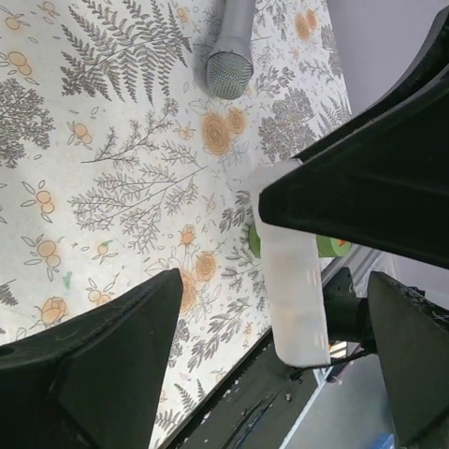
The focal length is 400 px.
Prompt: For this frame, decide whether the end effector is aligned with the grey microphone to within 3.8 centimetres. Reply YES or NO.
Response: NO.

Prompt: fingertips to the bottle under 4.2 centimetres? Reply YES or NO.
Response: YES.

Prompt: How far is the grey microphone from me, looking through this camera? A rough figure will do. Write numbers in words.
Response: Forty centimetres.

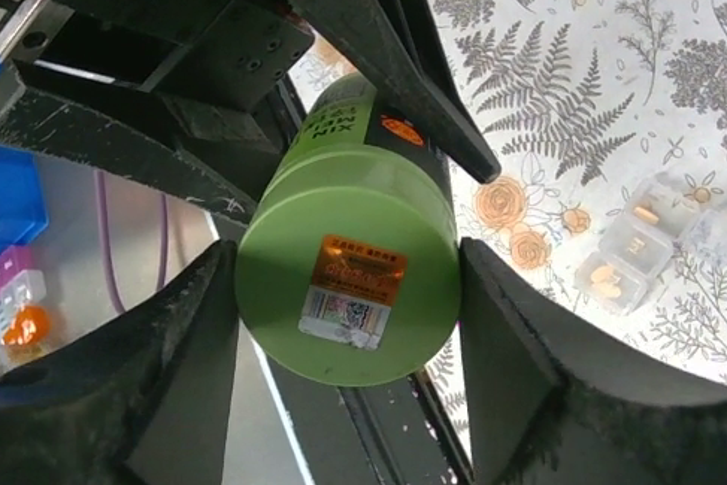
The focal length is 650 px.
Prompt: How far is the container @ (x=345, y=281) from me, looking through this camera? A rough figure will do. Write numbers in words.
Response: Fourteen centimetres.

